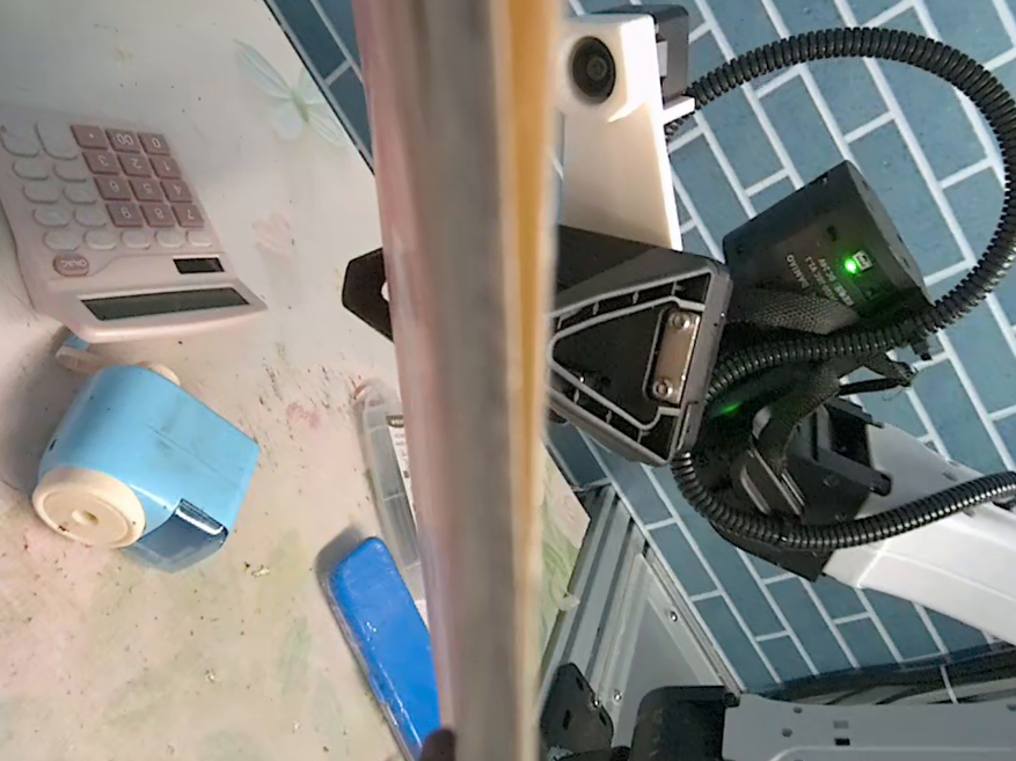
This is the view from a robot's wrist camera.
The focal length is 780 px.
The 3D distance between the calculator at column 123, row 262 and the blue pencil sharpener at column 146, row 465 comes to 12.2 centimeters.
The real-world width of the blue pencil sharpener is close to 8.8 centimeters.
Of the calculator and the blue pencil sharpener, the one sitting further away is the calculator.
